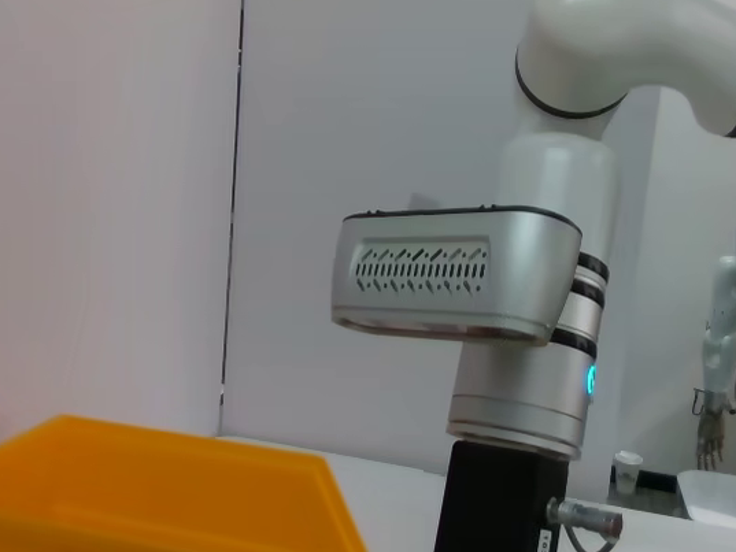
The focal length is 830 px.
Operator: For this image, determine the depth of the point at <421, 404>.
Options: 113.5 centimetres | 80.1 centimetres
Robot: 80.1 centimetres
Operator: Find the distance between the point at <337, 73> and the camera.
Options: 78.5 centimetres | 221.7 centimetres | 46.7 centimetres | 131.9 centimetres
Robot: 78.5 centimetres
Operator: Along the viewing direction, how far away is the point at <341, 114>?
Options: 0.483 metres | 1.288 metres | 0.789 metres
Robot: 0.789 metres
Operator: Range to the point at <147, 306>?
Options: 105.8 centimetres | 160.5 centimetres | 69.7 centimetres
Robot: 69.7 centimetres
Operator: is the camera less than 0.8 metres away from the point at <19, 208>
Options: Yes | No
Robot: Yes
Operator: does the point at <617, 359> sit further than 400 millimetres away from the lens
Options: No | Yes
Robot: Yes
